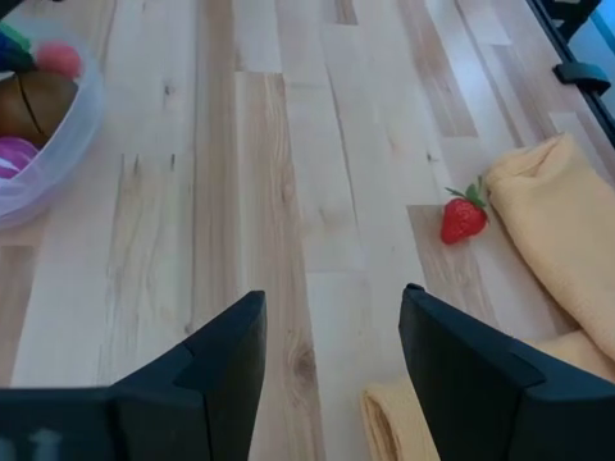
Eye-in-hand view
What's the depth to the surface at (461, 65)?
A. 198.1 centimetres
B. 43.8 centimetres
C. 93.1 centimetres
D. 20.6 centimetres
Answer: B
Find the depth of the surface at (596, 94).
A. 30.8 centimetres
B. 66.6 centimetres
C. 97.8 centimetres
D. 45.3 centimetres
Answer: D
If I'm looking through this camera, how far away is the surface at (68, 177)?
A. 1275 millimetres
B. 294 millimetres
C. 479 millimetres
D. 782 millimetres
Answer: B
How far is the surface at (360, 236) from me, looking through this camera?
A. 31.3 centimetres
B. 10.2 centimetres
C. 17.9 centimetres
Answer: A
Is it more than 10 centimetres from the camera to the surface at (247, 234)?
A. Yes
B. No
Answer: A
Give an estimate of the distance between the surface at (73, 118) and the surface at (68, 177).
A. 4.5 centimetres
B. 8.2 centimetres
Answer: A
